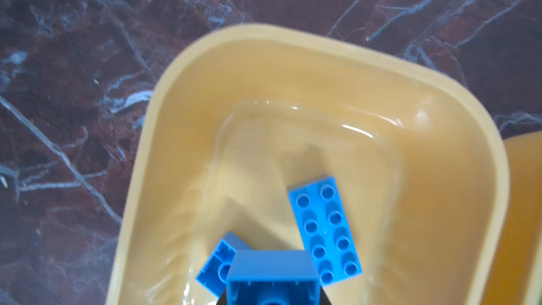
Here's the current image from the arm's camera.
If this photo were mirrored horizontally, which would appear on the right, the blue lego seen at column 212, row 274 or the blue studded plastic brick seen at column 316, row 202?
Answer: the blue lego
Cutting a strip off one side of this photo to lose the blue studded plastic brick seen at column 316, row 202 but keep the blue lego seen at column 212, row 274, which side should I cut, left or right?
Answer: right
